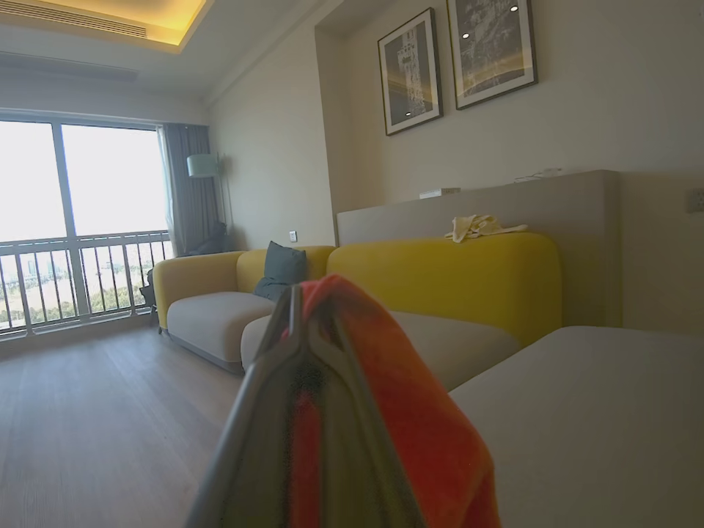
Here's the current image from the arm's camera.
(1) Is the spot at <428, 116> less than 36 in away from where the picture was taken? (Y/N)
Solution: N
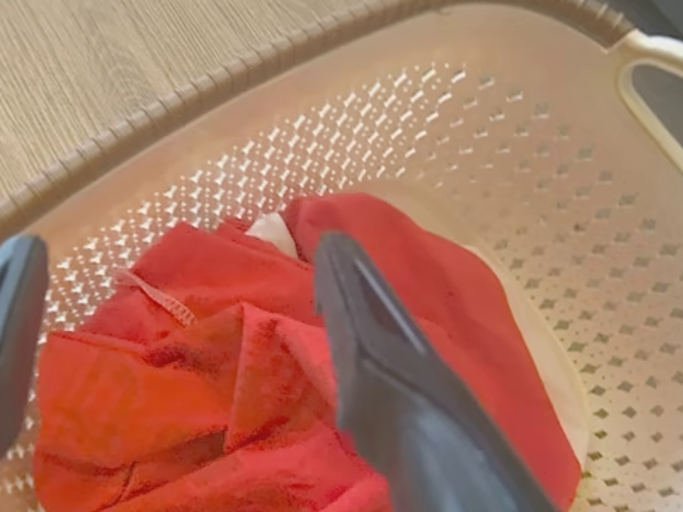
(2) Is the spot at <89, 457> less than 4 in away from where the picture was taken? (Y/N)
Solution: N
